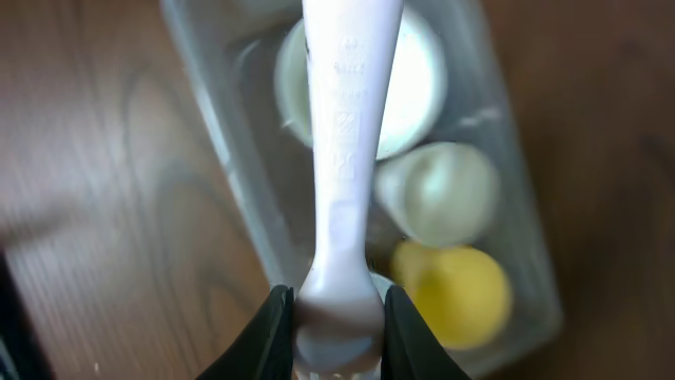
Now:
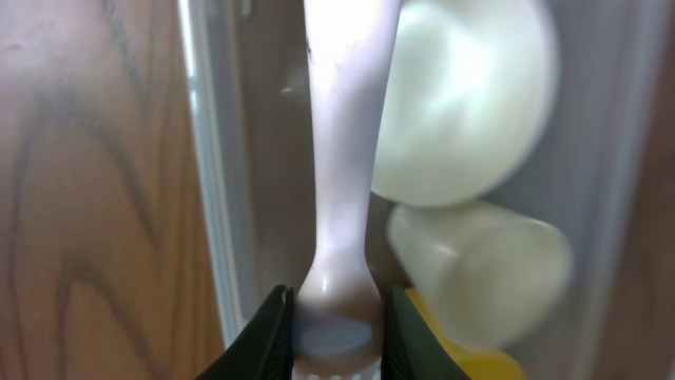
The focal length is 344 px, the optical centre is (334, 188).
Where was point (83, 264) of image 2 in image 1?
[209, 270]
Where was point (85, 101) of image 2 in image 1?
[183, 165]
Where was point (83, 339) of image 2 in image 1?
[223, 323]
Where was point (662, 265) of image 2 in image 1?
out of view
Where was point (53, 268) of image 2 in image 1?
[192, 277]
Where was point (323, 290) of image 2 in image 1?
moved
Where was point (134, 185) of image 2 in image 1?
[223, 208]
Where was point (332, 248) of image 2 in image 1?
moved
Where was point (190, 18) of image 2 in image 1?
[224, 95]
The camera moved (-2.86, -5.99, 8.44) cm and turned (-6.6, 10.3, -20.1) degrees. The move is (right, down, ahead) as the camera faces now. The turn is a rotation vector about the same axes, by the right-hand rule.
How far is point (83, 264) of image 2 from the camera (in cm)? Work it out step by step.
In image 1: (209, 270)
Lens distortion: small
Corrected for the turn = (209, 270) rotated by (6.6, -10.3, 20.1) degrees = (121, 173)
Shift in y = 173 − 264 = -91 px
Pixels from centre = 173 − 188 = -15 px
Depth = (focal length × move down − pixels from centre × move ahead) / shift = (344 × (-5.99) − (-15) × 8.44) / (-91) = (-2060.56 − (-126.6)) / (-91) = -1933.96 / (-91) = 21.3 cm
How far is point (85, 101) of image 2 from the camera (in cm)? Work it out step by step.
In image 1: (183, 165)
Lens distortion: small
Corrected for the turn = (183, 165) rotated by (6.6, -10.3, 20.1) degrees = (126, 52)
Shift in y = 52 − 101 = -49 px
Pixels from centre = 52 − 188 = -136 px
Depth = (focal length × move down − pixels from centre × move ahead) / shift = (344 × (-5.99) − (-136) × 8.44) / (-49) = (-2060.56 − (-1147.84)) / (-49) = -912.72 / (-49) = 18.6 cm
